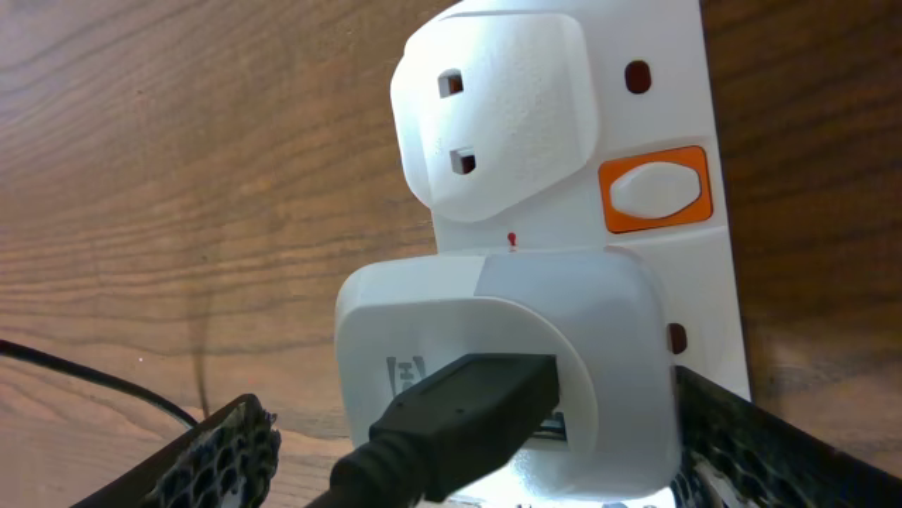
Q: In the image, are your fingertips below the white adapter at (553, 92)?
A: yes
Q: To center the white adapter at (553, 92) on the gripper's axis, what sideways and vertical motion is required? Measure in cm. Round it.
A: right: 2 centimetres; up: 6 centimetres
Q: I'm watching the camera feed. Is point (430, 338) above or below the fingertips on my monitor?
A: above
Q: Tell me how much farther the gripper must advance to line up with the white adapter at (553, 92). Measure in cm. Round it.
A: 3 centimetres
